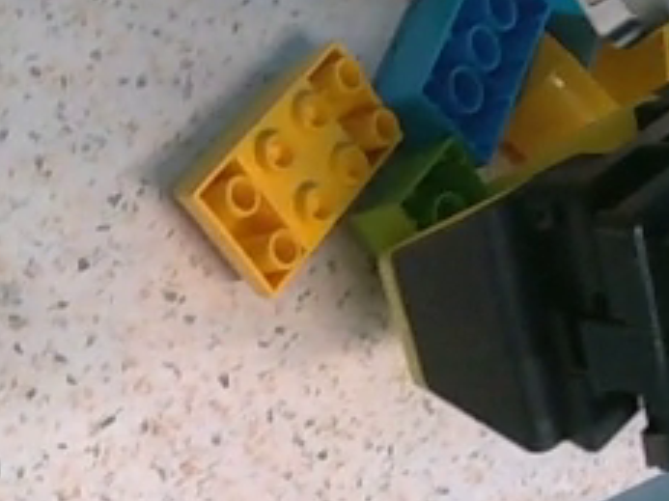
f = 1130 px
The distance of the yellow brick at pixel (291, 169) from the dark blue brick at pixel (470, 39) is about 82 millimetres.
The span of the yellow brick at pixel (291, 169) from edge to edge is 33 millimetres.
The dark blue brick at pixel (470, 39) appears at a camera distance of 317 millimetres.
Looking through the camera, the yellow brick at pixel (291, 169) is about 266 millimetres away.
